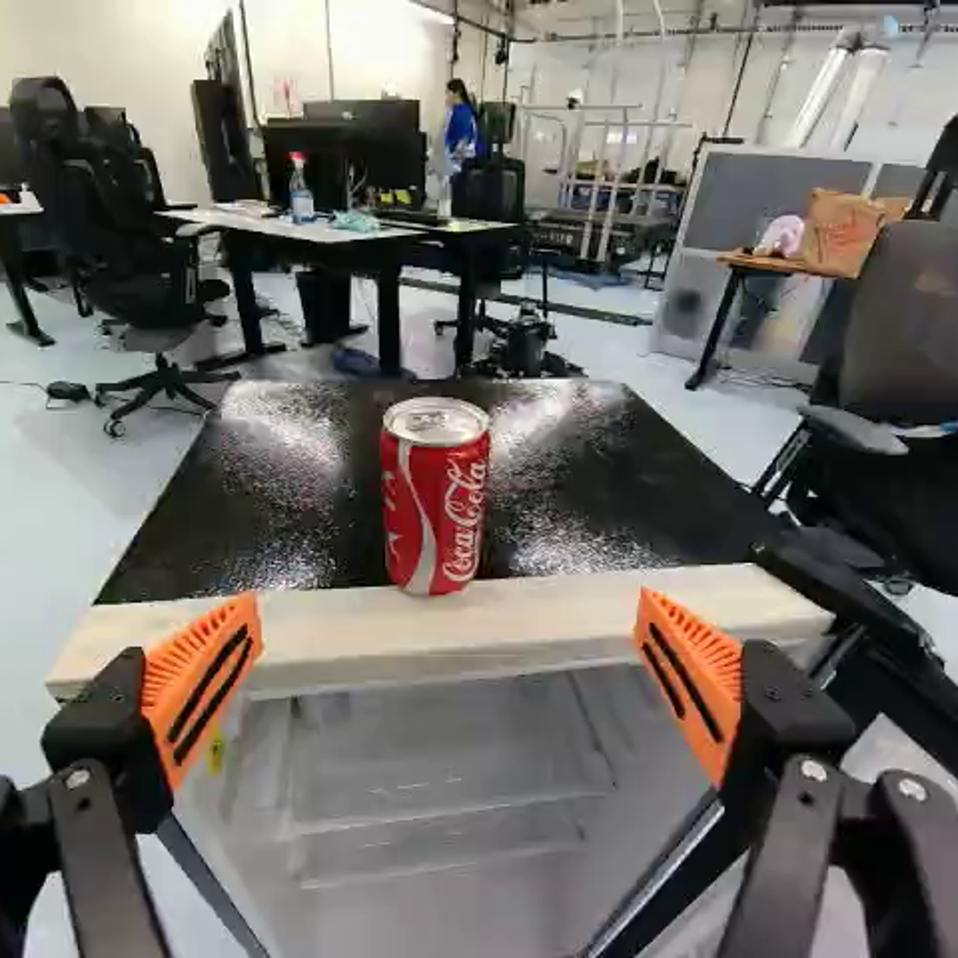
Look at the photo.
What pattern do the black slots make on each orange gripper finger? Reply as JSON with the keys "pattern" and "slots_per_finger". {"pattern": "parallel slots", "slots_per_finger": 2}
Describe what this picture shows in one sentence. An open gripper with orange fingers faces a Coca-Cola can on a black-topped table, in a workspace with desks, monitors, office chairs and a person in the background.
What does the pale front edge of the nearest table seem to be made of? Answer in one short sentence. It seems to be made of light-coloured wood.
Does the red drink can seen at (436, 511) fit in 2 centimeters of space side to side? Return a boolean. false
